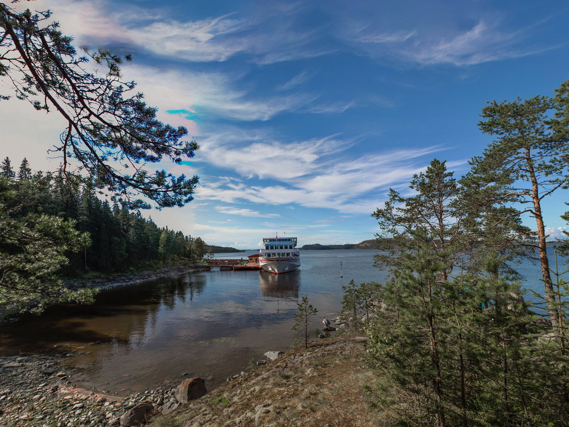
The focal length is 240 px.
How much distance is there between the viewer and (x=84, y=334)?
49.2 feet

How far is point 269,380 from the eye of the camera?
25.6 ft

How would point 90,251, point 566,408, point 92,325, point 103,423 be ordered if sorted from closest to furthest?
1. point 566,408
2. point 103,423
3. point 92,325
4. point 90,251

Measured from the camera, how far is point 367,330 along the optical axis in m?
4.77

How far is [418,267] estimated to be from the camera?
4185 millimetres

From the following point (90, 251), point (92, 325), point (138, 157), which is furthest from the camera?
point (90, 251)

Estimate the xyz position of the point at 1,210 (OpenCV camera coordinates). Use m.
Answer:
(-3.46, -0.04, 2.61)

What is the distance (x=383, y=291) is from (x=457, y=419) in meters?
2.04

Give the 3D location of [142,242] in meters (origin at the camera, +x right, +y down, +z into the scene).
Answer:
(-33.78, 6.91, 53.83)

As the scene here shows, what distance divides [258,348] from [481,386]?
11823 mm

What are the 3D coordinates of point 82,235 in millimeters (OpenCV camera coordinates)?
(-3959, 424, 4329)

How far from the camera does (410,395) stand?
429cm

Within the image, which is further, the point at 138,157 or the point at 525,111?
the point at 525,111

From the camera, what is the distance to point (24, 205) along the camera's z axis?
3.19 m

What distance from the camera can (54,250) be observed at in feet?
13.5

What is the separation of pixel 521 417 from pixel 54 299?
7931 millimetres

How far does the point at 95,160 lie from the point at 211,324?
1654cm

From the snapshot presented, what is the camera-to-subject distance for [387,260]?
14781 millimetres

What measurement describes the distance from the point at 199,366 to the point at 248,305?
46.9ft

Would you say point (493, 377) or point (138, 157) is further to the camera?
point (138, 157)

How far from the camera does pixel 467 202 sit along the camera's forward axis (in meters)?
12.3

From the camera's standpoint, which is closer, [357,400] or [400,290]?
[400,290]

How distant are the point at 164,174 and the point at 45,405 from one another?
9592 millimetres
